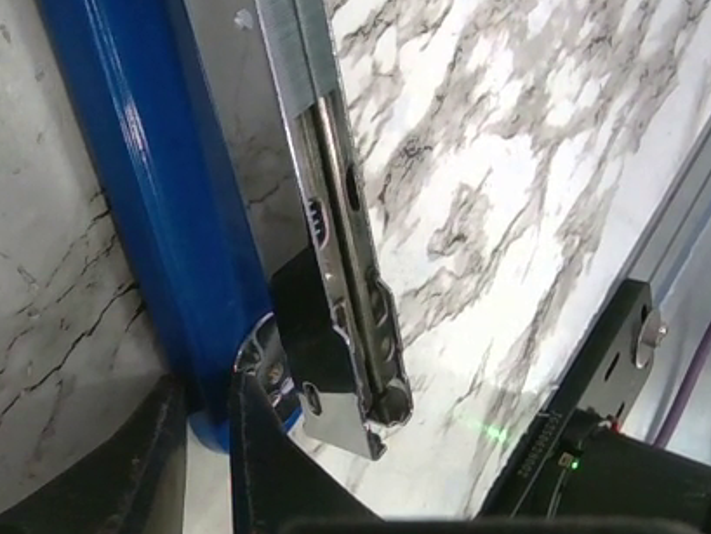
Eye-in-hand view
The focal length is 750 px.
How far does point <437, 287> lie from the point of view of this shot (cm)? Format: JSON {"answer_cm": 22.7}
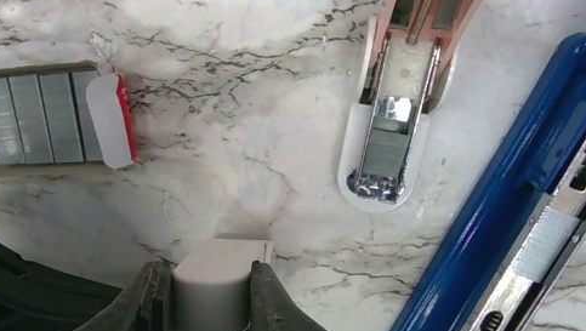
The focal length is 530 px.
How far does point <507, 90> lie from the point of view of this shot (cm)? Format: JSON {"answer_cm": 18.8}
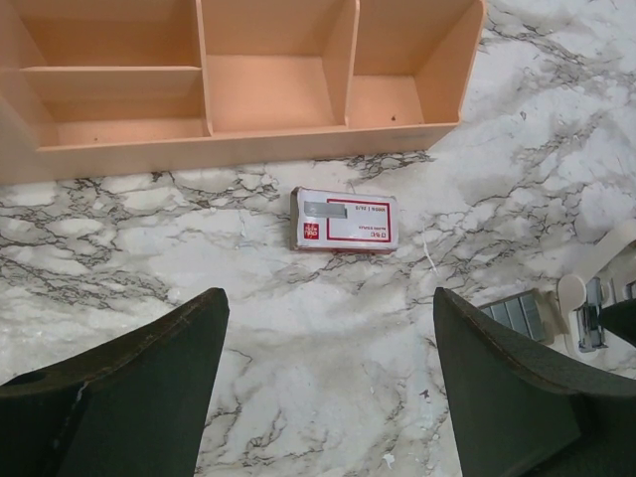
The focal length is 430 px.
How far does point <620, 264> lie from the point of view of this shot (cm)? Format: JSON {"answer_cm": 33.3}
